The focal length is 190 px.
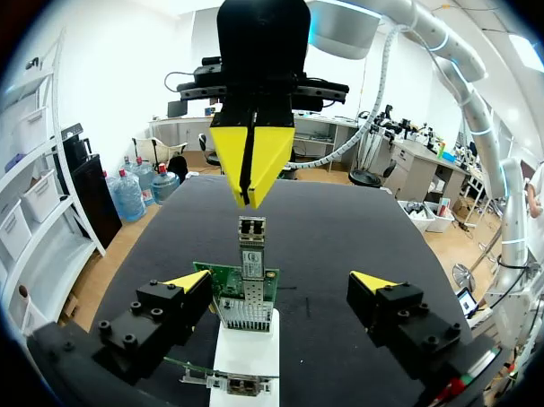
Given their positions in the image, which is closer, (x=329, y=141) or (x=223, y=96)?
(x=223, y=96)

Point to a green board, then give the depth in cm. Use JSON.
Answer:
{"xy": [217, 287], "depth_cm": 14.3}

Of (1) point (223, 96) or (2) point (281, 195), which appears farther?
(2) point (281, 195)

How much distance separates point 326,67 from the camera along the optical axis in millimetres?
2168

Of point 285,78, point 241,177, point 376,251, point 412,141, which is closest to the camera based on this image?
point 241,177

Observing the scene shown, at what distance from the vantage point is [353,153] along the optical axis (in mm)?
2550

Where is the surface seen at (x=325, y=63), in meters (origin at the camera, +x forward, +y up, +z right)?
(2.130, 2.071, 0.760)

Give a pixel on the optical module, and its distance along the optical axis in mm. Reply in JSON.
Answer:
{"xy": [250, 247], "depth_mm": 116}

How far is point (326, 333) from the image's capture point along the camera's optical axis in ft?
0.689

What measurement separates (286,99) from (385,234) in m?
0.407

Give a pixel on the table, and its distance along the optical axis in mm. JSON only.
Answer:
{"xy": [342, 246], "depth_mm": 359}

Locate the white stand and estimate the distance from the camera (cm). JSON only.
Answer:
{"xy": [245, 359], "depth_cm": 17.4}

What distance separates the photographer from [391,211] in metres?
0.473

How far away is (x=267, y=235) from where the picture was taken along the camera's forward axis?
378mm

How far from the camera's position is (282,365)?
0.563 feet

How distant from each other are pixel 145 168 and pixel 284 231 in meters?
1.758

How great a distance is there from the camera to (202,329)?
20.6 cm

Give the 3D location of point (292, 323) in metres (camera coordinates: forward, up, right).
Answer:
(0.226, -0.168, 0.027)

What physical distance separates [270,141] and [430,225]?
7.217ft

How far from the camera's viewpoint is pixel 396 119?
227.3cm

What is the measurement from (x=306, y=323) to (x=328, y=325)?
0.106 ft
